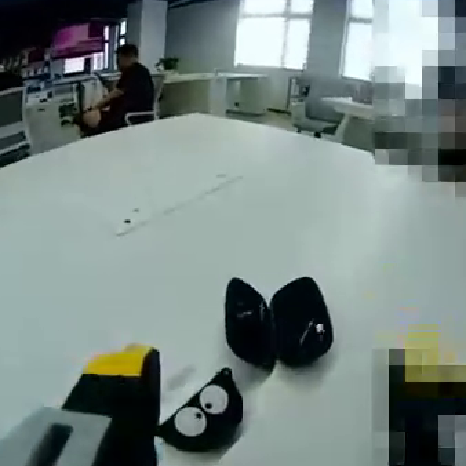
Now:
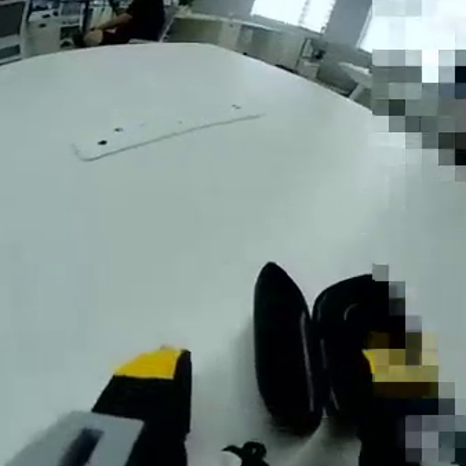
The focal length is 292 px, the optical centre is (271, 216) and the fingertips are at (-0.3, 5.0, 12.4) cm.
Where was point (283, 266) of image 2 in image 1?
[245, 281]
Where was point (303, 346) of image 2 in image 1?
[261, 325]
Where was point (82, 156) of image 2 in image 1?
[111, 233]
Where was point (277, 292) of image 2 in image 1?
[240, 296]
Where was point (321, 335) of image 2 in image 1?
[275, 317]
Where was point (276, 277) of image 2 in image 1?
[239, 287]
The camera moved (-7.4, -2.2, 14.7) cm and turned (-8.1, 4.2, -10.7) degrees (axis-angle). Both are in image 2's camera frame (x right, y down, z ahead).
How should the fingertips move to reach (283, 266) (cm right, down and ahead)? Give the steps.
Same point in image 1: (245, 281)
Lens distortion: small
With the camera's turn undone = (245, 281) rotated by (8.1, -4.2, 10.7) degrees = (216, 232)
Shift in x = 216 − 283 = -67 px
Pixels from centre = 216 − 271 = -55 px
Depth = (focal length × move right − pixels from centre × move ahead) ÷ shift = (292 × (-7.4) − (-55) × 14.7) ÷ (-67) = (-2160.8 − (-808.5)) ÷ (-67) = -1352.3 ÷ (-67) = 20.2 cm
Right of the camera = (x − centre x) × depth ÷ focal length = (283 − 271) × 20.2 ÷ 292 = 0.8 cm
Down from the camera = (y − centre y) × depth ÷ focal length = (266 − 216) × 20.2 ÷ 292 = 3.5 cm
From the fingertips = (right, down, depth) − fingertips = (0.8, 3.5, 20.2) − (-0.3, 5.0, 12.4) = (1.1, -1.5, 7.8) cm
Between the fingers? no
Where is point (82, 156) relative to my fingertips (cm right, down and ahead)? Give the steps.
Same point in image 1: (111, 233)
Lens distortion: too large to triangulate
Depth by eye ≈ 23.9 cm
Right of the camera ≈ -18.7 cm
Down from the camera ≈ -5.9 cm
From the fingertips = (right, down, depth) − fingertips = (-18.7, -5.9, 23.9) − (-0.3, 5.0, 12.4) = (-18.4, -10.9, 11.5) cm
Between the fingers? no
